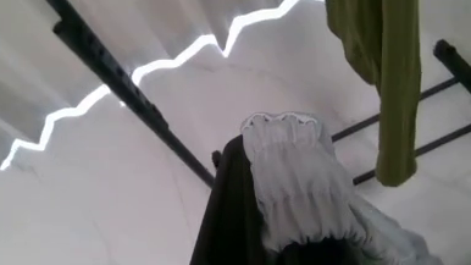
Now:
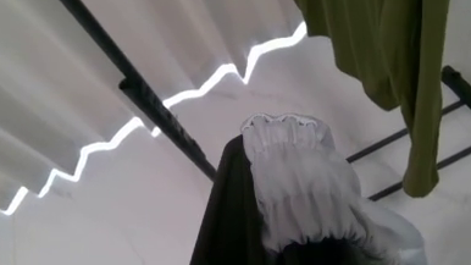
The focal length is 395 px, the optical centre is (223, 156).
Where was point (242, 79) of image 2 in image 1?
[222, 52]
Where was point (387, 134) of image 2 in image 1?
[373, 113]
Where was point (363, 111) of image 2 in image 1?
[349, 89]
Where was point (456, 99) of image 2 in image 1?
[450, 76]
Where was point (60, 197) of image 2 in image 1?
[22, 171]
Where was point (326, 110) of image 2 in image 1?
[310, 85]
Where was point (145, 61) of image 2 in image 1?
[116, 25]
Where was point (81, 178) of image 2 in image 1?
[45, 153]
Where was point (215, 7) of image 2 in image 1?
out of view
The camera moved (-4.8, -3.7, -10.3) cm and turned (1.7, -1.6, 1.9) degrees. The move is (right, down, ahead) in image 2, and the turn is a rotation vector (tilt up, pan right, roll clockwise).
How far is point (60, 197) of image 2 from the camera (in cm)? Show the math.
Same point in image 1: (22, 171)
Lens distortion: small
With the camera's turn undone = (22, 171) rotated by (-1.7, 1.6, -1.9) degrees = (36, 189)
Parallax in x = 36 − 60 = -24 px
Pixels from centre = 36 − 223 = -187 px
Depth = (focal length × move right − pixels from centre × move ahead) / parallax = (395 × (-4.8) − (-187) × (-10.3)) / (-24) = (-1896 − 1926.1) / (-24) = -3822.1 / (-24) = 159.3 cm
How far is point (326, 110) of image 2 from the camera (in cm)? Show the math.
Same point in image 1: (310, 85)
Lens distortion: small
With the camera's turn undone = (310, 85) rotated by (-1.7, 1.6, -1.9) degrees = (319, 94)
Parallax in y = 94 − 110 = -16 px
Pixels from centre = 94 − 156 = -62 px
Depth = (focal length × move down − pixels from centre × move ahead) / parallax = (395 × (-3.7) − (-62) × (-10.3)) / (-16) = (-1461.5 − 638.6) / (-16) = -2100.1 / (-16) = 131.3 cm
